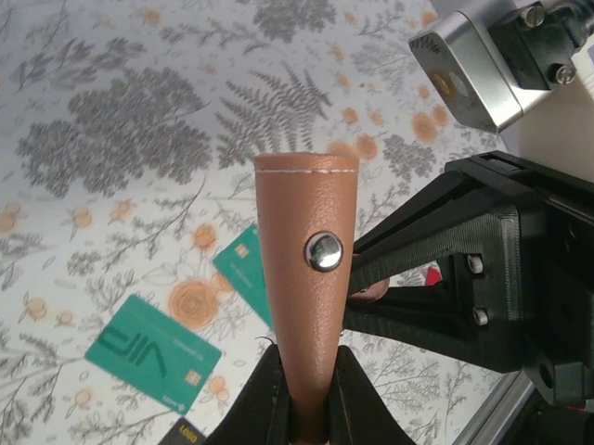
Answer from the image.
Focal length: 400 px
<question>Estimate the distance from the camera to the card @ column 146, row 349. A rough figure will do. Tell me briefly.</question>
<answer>Looks like 296 mm.</answer>
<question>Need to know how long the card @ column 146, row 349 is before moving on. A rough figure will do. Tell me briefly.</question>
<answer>Probably 85 mm.</answer>
